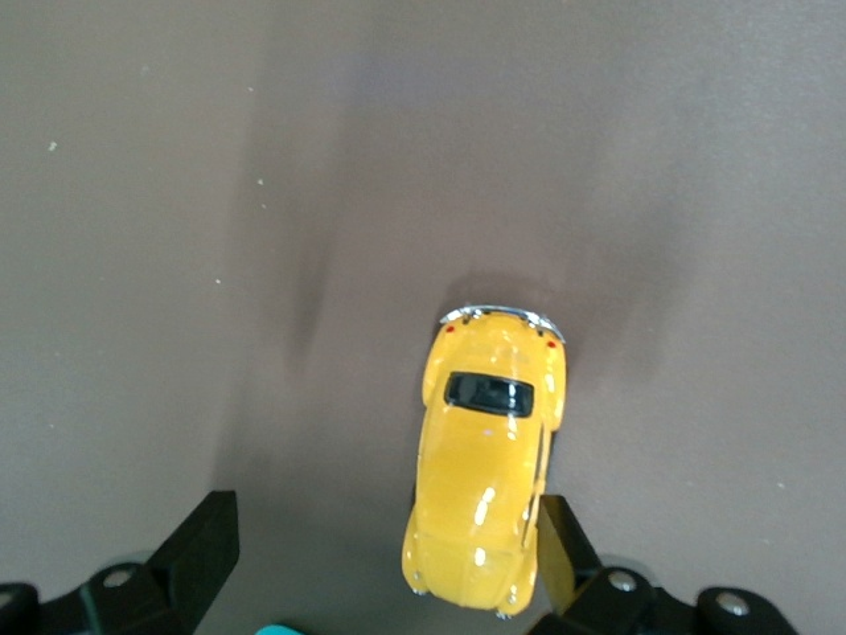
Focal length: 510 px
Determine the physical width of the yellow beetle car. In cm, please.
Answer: 4.0 centimetres.
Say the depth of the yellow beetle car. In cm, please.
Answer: 15.4 centimetres.
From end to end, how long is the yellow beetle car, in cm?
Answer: 10.1 centimetres.
